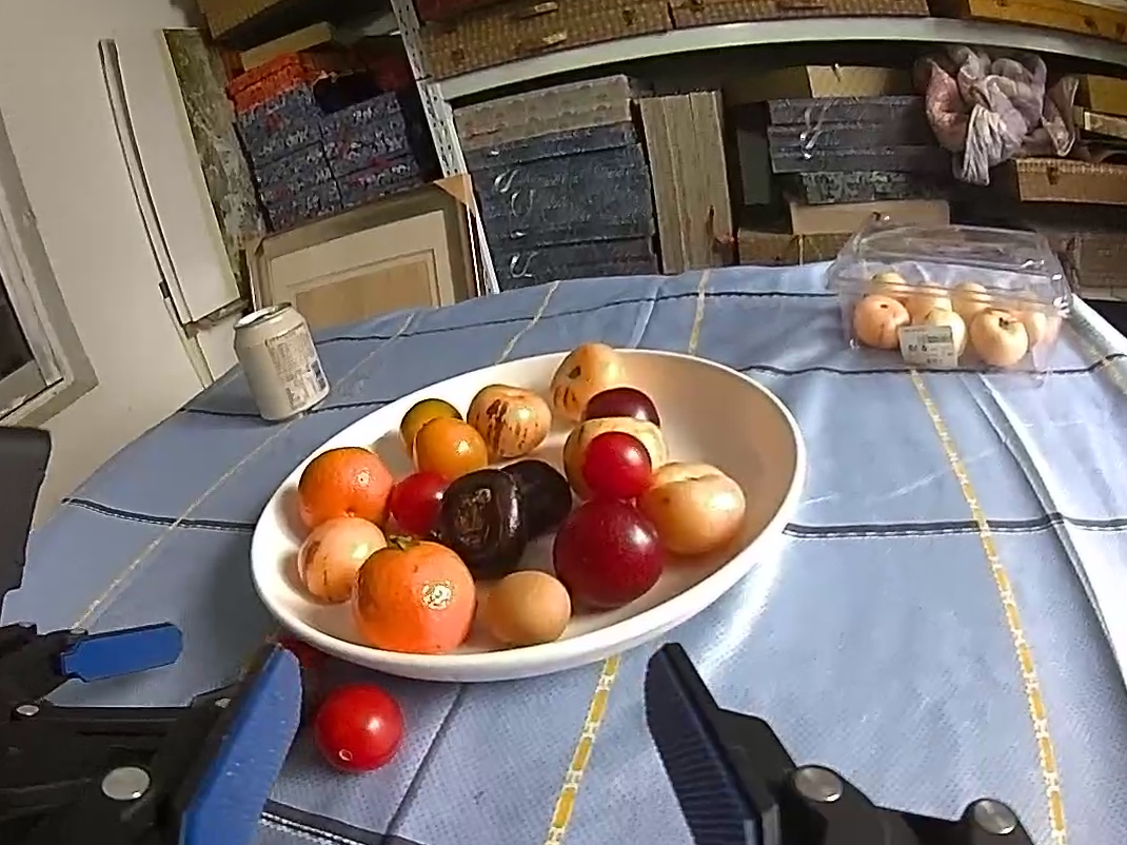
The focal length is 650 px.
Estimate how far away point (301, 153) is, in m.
1.508
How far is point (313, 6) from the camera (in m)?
1.326
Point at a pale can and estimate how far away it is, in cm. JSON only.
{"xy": [281, 361], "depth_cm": 50.9}
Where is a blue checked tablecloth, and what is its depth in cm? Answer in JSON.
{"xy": [955, 644], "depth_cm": 17.8}
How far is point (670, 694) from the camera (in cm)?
10.5
